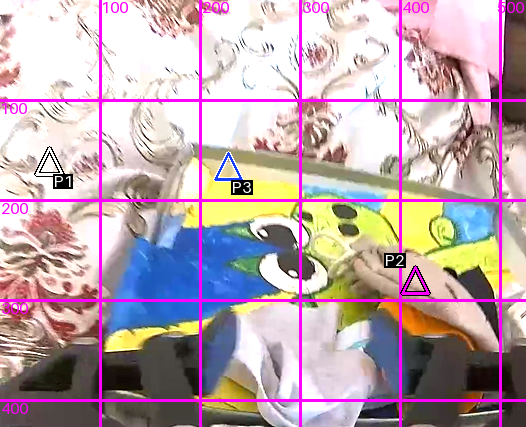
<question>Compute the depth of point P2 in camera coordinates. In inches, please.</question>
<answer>around 8.1 in</answer>
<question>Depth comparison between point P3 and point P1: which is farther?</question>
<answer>point P3</answer>
